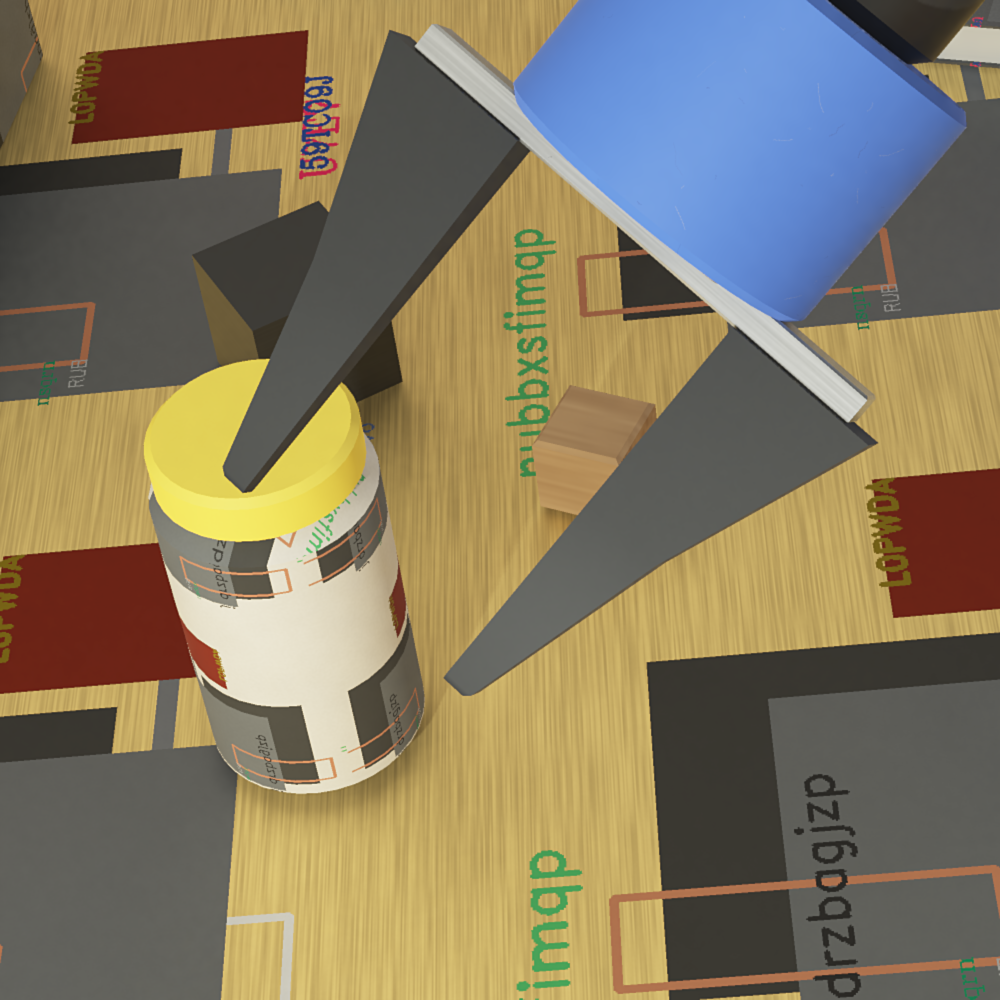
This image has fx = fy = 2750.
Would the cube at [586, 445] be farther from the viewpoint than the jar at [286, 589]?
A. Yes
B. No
A

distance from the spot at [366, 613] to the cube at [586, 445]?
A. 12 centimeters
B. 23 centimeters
A

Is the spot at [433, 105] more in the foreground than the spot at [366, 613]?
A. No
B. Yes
B

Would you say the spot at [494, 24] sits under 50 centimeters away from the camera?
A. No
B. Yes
A

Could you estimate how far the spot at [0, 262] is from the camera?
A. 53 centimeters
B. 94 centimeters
B

